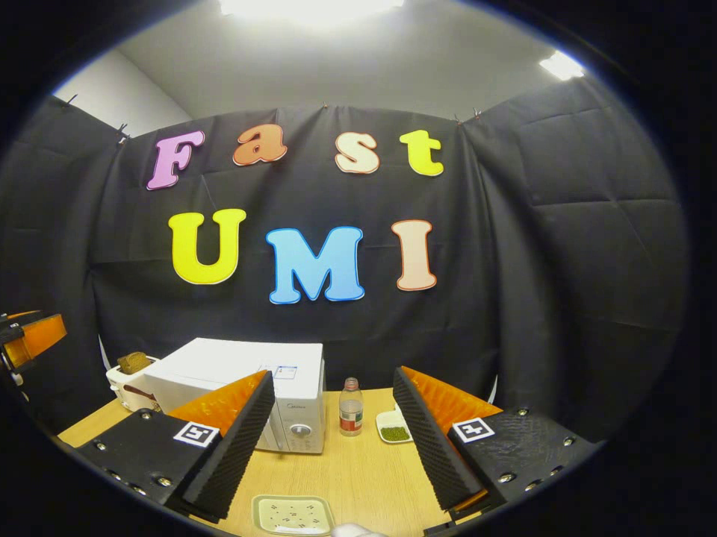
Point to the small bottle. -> (350, 406)
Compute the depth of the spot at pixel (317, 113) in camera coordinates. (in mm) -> Its depth is about 857 millimetres.
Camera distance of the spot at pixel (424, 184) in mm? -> Depth: 911 millimetres.
